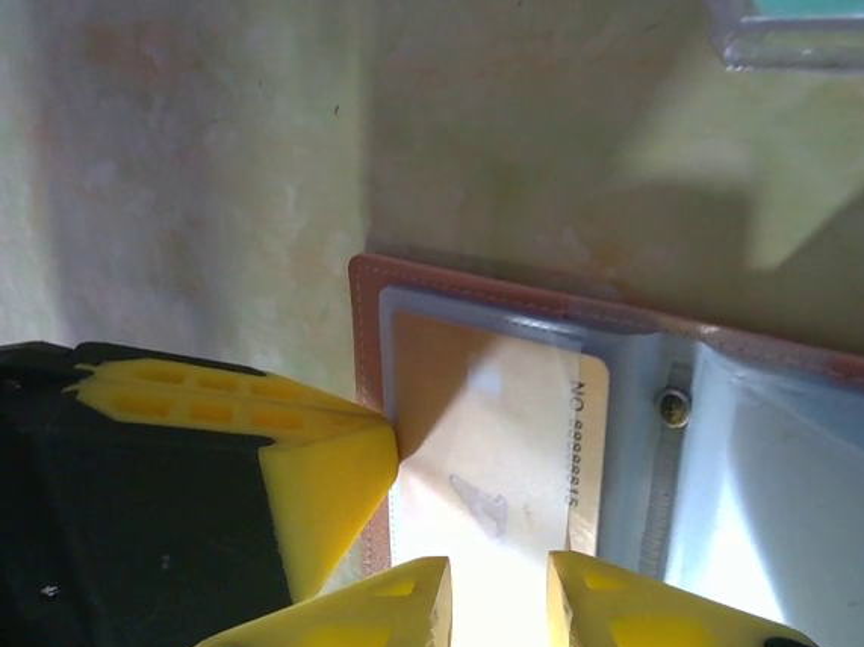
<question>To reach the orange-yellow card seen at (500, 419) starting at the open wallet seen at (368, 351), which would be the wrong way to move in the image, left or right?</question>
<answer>left</answer>
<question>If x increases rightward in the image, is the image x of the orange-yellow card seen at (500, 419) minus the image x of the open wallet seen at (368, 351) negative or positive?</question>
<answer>positive</answer>
